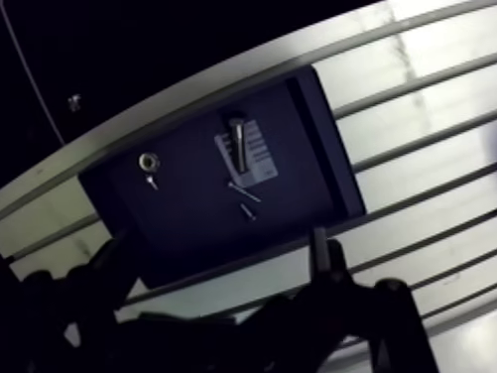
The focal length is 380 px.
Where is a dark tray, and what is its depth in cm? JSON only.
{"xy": [201, 236], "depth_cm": 33.4}
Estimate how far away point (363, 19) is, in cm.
26.7
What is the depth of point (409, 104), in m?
0.296
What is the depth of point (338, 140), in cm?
27.7
